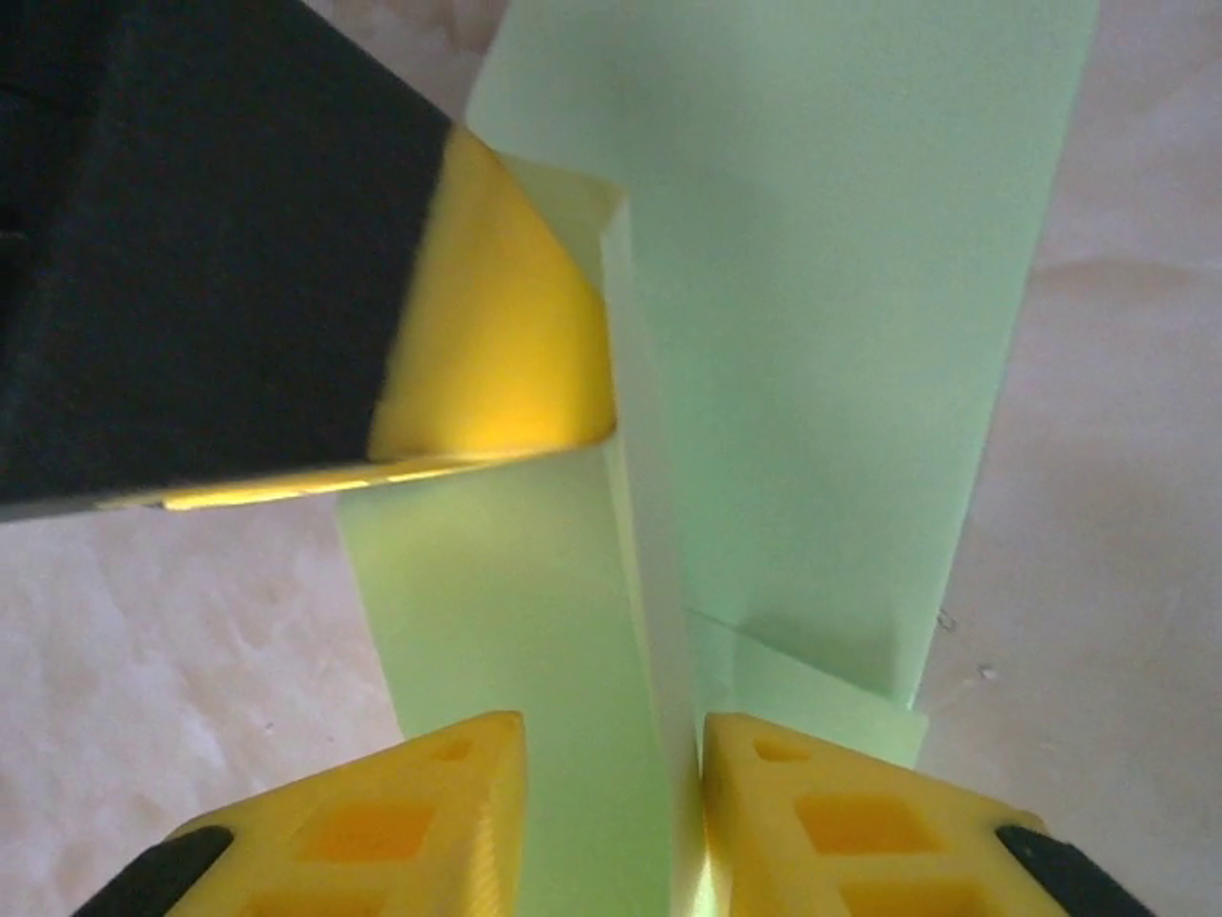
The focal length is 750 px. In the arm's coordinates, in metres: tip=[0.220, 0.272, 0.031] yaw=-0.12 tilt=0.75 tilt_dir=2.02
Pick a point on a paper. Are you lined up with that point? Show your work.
Paper: at (841, 287)
Where the gripper would land if it went straight down: (673, 726)
Offset right in the picture ≈ 0.027 m
Offset up in the picture ≈ 0.064 m
Picture right, in the arm's axes = (cos(yaw), sin(yaw)) = (cos(-0.12), sin(-0.12)) = (0.993, -0.120)
Picture up, in the arm's axes = (-sin(yaw), cos(yaw)) = (0.120, 0.993)
Move = offset right · picture right + offset up · picture up = 0.027 · (0.993, -0.120) + 0.064 · (0.120, 0.993) = (0.034, 0.060) m
Goal = tip + move = (0.220, 0.272) + (0.034, 0.060) = (0.254, 0.332) m
Distance to move = √(0.034² + 0.060²) = 0.069 m
Lined up (within 0.02 m)? 0.069 ≥ 0.02, so no
